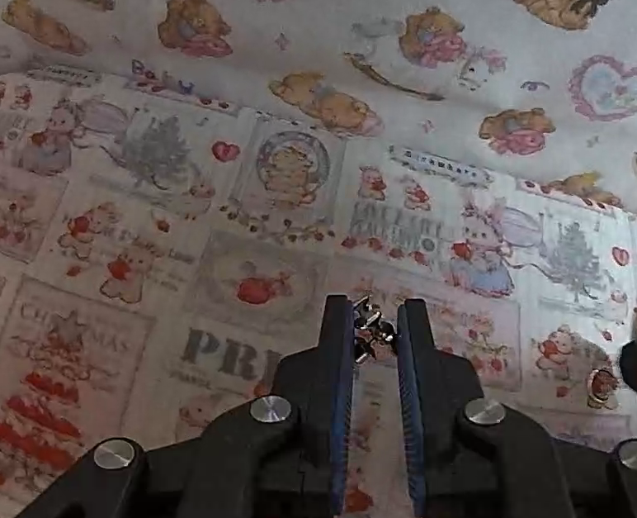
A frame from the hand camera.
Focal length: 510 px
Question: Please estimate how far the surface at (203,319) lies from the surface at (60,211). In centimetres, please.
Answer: approx 6.8 centimetres

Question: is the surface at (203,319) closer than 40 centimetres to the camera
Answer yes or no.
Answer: Yes.

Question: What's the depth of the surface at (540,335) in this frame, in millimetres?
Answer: The depth is 176 millimetres.

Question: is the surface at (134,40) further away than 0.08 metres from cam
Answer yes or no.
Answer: Yes.

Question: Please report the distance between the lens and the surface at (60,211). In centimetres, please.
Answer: Looks like 16.8 centimetres.

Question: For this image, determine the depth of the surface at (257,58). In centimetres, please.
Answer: Looks like 17.7 centimetres.

